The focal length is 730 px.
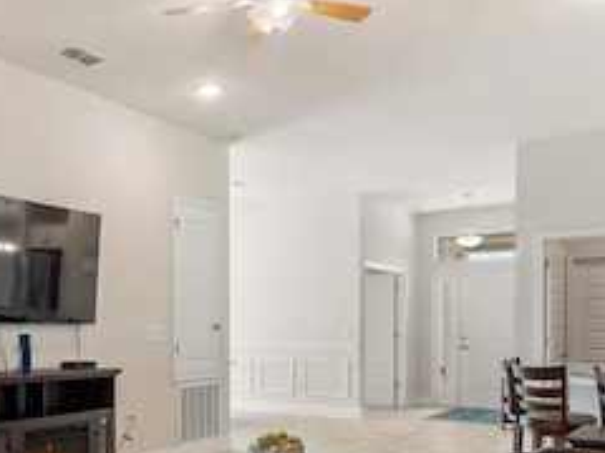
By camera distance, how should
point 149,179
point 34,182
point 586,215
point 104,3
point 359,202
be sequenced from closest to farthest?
point 104,3, point 34,182, point 149,179, point 586,215, point 359,202

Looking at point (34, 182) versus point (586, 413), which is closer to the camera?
point (34, 182)

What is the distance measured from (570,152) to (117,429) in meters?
4.87

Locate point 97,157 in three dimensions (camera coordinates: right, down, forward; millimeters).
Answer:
(-1550, -526, 5389)

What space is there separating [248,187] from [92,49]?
4872 mm

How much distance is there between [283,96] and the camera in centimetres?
591

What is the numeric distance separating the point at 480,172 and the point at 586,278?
1.58 metres

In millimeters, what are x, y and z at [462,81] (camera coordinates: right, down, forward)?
(1056, -995, 5853)

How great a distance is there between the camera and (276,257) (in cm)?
1033

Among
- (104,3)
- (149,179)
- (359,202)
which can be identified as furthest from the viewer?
(359,202)

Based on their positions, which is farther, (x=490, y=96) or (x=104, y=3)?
(x=490, y=96)

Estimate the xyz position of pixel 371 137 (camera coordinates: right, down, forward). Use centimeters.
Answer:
(55, -78, 724)

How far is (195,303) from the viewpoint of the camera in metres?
6.38

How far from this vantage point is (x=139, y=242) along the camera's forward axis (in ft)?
18.8

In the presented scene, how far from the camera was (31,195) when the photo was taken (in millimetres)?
4728

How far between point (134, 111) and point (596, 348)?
563 centimetres

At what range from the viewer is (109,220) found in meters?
5.43

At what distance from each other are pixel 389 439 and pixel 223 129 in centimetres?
368

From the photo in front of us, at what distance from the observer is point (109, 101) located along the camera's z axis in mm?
5575

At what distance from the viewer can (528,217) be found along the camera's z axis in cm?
762

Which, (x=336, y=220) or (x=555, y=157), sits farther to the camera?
(x=336, y=220)

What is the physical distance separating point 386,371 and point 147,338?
5.93 metres

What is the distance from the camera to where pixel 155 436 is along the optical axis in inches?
224
